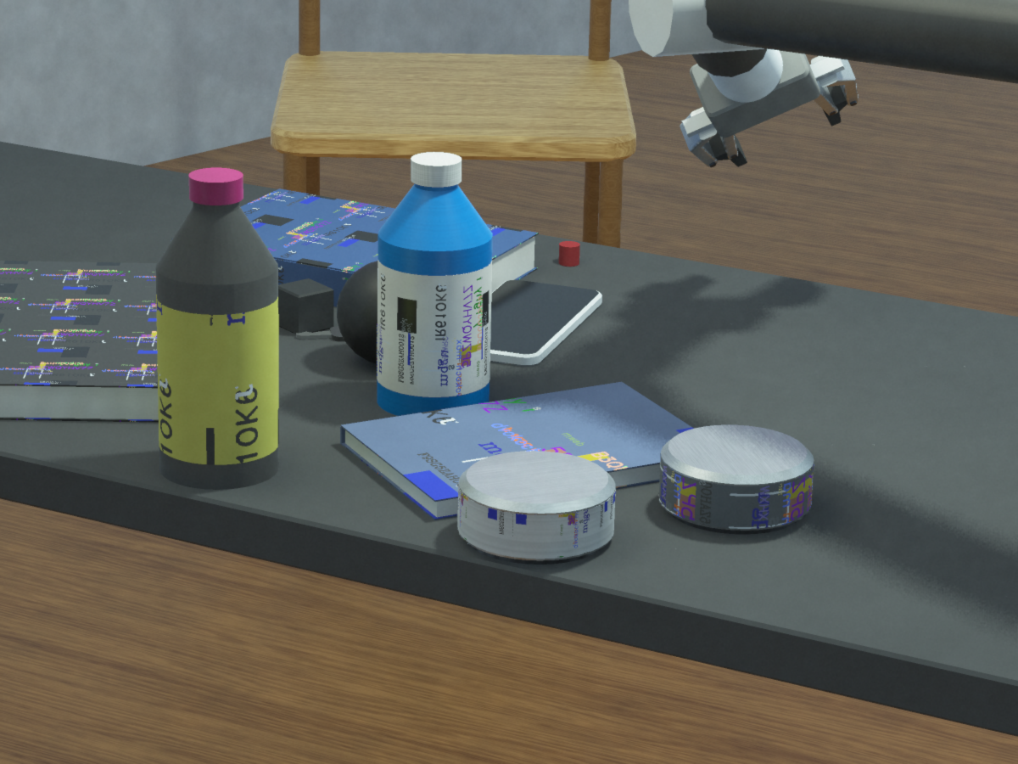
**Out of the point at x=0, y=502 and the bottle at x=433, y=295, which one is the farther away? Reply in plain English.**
The point at x=0, y=502 is more distant.

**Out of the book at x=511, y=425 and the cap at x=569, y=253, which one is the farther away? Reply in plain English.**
The cap is more distant.

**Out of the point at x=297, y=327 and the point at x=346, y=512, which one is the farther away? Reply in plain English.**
The point at x=297, y=327 is more distant.

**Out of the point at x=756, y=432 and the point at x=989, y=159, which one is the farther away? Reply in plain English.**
The point at x=989, y=159 is more distant.

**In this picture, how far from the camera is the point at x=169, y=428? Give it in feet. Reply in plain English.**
About 5.6 feet.

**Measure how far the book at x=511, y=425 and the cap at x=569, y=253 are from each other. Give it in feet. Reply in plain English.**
It's about 1.1 feet.

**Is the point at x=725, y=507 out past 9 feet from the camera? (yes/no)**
No.

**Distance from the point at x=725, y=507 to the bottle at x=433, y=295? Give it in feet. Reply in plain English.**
Close to 0.8 feet.

